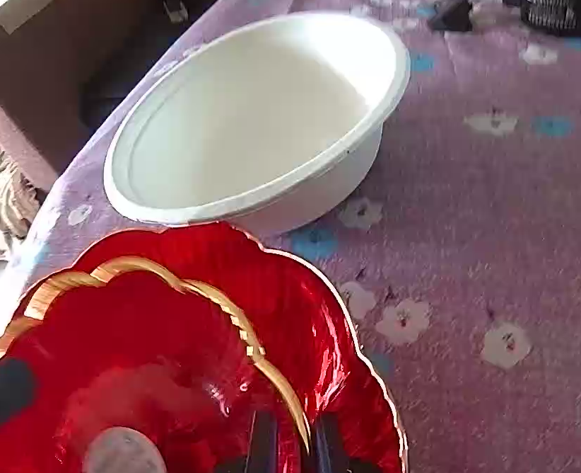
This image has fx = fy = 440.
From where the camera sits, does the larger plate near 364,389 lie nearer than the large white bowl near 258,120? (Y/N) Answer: Y
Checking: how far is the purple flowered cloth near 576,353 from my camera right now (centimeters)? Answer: 12.5 cm
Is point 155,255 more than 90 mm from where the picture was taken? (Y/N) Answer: Y
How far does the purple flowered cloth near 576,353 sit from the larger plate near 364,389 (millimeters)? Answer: 85 mm
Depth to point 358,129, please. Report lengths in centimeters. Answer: 14.4 cm
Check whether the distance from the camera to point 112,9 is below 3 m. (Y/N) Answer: Y
